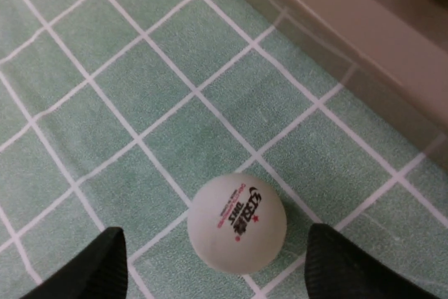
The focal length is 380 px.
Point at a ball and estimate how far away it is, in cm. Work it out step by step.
Location: (236, 216)
Edge pixels: (237, 173), (237, 274)
Apparent span = 274 - 173 = 101 px
Physical span ≈ 4.0 cm
Distance = focal length · physical span / apparent span = 380 · 4.0 / 101 = 15.0 cm
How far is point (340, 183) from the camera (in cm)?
17.6
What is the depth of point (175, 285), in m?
0.175
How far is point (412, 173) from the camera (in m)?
0.172
